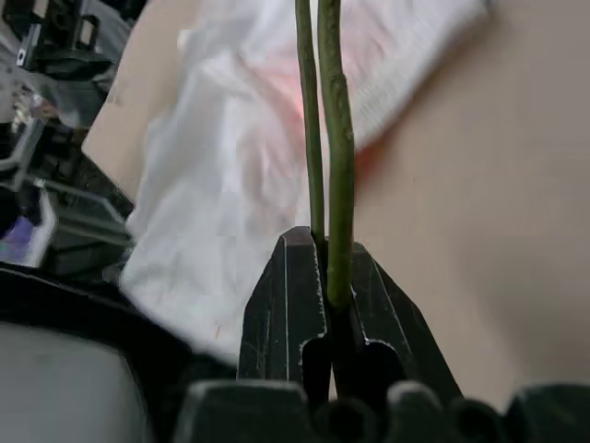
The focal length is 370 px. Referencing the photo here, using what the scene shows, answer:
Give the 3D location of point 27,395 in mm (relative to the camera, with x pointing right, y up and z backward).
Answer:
(-172, -113, -234)

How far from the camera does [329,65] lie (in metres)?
0.060

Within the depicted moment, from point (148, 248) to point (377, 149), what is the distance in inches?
9.51

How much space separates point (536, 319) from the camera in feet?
0.458

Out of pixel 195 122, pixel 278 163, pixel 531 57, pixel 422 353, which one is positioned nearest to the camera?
pixel 422 353

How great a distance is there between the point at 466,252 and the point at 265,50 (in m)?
0.226

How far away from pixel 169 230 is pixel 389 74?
22.7 centimetres

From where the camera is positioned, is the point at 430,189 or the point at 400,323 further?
the point at 430,189

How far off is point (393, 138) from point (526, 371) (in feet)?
0.412

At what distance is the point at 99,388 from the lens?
0.865 feet

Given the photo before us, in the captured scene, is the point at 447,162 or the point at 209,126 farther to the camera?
the point at 209,126

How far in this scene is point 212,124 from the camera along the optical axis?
30.5 cm

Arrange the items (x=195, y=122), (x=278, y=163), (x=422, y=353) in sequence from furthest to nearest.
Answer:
(x=195, y=122) → (x=278, y=163) → (x=422, y=353)

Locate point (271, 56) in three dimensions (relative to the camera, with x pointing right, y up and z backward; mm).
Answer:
(-16, 130, -288)

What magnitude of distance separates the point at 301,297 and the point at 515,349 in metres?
0.121

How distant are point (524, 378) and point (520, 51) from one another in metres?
0.144

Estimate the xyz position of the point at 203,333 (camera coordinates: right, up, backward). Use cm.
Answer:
(-6.3, -8.0, -25.9)

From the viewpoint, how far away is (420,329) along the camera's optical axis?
0.061m

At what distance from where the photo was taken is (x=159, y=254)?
0.333 m

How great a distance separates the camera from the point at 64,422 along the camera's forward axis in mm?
230

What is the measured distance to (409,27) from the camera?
7.82 inches

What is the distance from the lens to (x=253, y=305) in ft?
0.216

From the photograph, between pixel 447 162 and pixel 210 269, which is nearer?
pixel 447 162
